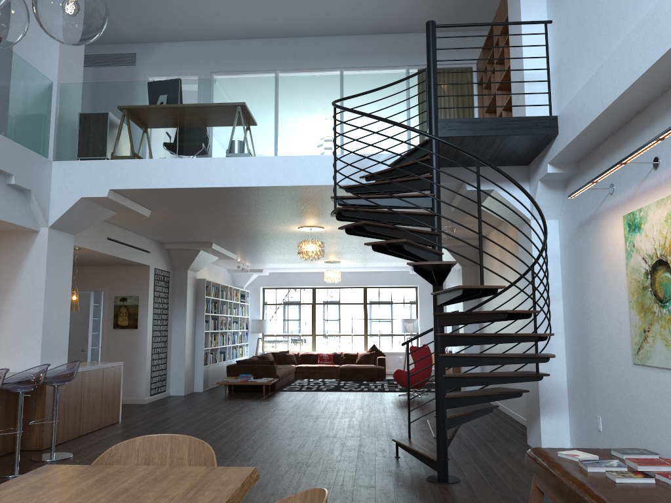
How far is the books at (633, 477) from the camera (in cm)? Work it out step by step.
Edges: (606, 476), (654, 477)
Actual span ≈ 28.4 cm
Span in the image = √((654 − 606)² + (477 − 476)²) = 48 px
Focal length ≈ 580 px
Distance = focal length × actual span ÷ span in the image = 580 × 28.4 ÷ 48 = 343.2 cm
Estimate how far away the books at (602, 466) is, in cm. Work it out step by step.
Edges: (579, 466), (626, 465)
Actual span ≈ 30.0 cm
Span in the image = √((626 − 579)² + (466 − 465)²) = 47 px
Distance = focal length × actual span ÷ span in the image = 580 × 30.0 ÷ 47 = 370.2 cm
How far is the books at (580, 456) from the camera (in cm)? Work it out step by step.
Edges: (558, 451), (598, 459)
Actual span ≈ 28.4 cm
Span in the image = √((598 − 558)² + (459 − 451)²) = 41 px
Distance = focal length × actual span ÷ span in the image = 580 × 28.4 ÷ 41 = 401.8 cm
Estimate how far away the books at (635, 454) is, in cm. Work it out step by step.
Edges: (611, 454), (656, 452)
Actual span ≈ 31.2 cm
Span in the image = √((656 − 611)² + (454 − 452)²) = 45 px
Distance = focal length × actual span ÷ span in the image = 580 × 31.2 ÷ 45 = 402.1 cm
